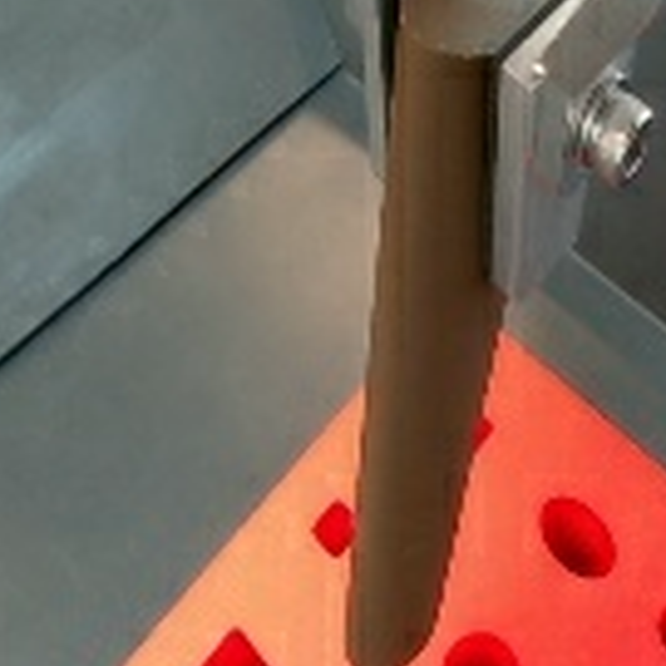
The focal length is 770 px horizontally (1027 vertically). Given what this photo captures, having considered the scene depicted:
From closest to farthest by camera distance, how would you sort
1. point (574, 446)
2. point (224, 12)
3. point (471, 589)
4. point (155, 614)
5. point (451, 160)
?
point (451, 160) < point (471, 589) < point (574, 446) < point (155, 614) < point (224, 12)

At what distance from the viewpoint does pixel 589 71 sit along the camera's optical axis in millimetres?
108

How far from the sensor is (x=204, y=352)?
0.49 meters

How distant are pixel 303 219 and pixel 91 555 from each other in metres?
0.21

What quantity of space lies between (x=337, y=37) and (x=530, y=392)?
11.83 inches

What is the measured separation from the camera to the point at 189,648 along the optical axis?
1.131ft

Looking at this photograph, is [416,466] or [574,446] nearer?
[416,466]

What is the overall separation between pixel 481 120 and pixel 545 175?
0.039ft

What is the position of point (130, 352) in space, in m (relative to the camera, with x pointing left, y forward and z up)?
(0.123, 0.495, -0.009)

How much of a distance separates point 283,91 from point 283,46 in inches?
0.96

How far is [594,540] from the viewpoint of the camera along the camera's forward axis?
1.147 feet

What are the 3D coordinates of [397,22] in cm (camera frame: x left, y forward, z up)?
(-1.1, 12.7, 3.8)

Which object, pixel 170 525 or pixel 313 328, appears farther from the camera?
pixel 313 328

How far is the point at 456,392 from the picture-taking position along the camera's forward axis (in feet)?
0.51

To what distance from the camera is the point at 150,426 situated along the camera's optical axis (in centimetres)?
46.6

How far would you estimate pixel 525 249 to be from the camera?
124 millimetres

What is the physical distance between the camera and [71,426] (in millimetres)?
475

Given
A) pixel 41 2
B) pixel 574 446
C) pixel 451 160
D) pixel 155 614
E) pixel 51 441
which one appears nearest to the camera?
pixel 451 160

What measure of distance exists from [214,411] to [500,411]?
176 mm

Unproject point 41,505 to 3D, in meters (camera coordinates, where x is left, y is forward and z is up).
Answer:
(0.161, 0.452, -0.073)

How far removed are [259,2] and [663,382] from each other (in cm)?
34.5

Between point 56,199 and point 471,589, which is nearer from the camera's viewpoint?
point 471,589

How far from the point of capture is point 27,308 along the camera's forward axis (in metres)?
0.51
